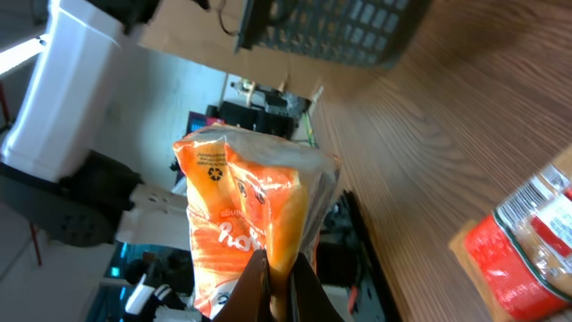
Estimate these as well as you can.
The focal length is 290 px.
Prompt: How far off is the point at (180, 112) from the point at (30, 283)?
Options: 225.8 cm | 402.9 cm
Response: 225.8 cm

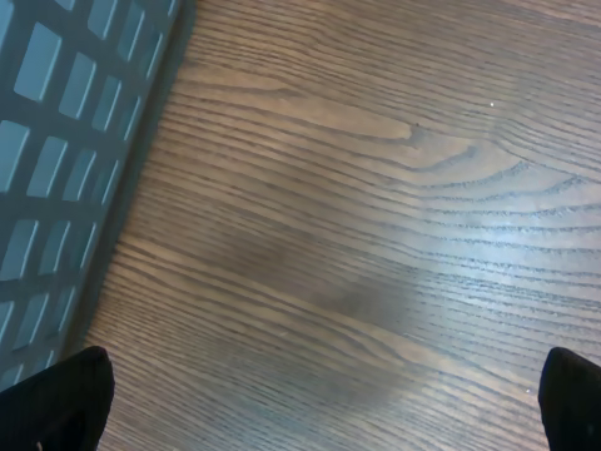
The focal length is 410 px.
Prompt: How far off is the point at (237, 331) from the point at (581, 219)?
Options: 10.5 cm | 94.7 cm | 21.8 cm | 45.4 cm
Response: 21.8 cm

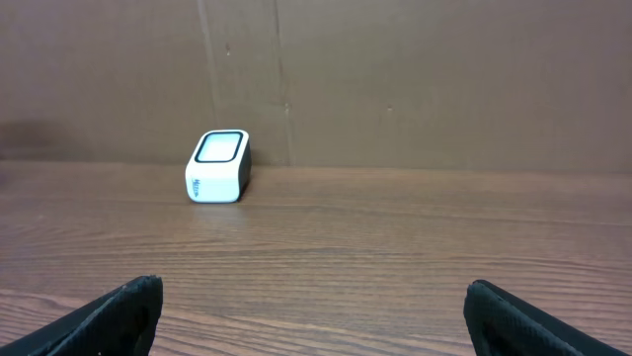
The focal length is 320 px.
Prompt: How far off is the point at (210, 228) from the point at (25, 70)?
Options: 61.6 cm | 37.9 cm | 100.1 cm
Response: 61.6 cm

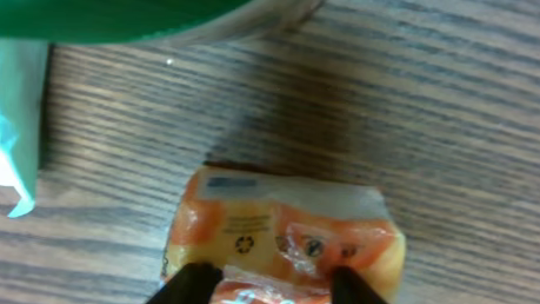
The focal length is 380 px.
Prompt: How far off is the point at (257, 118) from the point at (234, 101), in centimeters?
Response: 0.8 cm

